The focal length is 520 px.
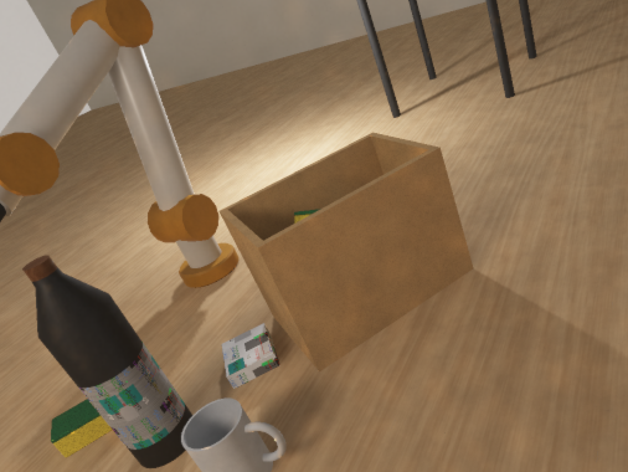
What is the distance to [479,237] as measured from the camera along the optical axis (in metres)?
0.91

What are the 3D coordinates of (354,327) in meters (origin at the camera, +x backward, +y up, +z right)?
(-0.771, -0.135, 0.061)

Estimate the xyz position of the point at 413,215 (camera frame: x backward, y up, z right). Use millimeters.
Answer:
(-759, 30, 149)

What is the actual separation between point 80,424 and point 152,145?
51.6 centimetres

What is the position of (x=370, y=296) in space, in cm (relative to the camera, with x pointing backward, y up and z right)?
(-76.7, -8.9, 8.5)

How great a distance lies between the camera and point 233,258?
3.840 feet

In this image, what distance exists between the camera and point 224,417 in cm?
66.6

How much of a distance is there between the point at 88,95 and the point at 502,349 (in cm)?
81.2

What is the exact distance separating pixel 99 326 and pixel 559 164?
34.73 inches

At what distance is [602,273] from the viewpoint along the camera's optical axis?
2.321ft

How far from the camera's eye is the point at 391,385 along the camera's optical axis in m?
0.69

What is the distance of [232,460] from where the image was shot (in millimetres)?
604

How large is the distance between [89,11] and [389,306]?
0.75 m

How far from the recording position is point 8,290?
5.249ft

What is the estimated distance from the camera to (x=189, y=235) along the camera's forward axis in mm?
1090

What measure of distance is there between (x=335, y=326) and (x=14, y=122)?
2.000ft

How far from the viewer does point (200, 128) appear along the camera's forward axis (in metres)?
2.72

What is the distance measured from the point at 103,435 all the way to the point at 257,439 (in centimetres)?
32.8
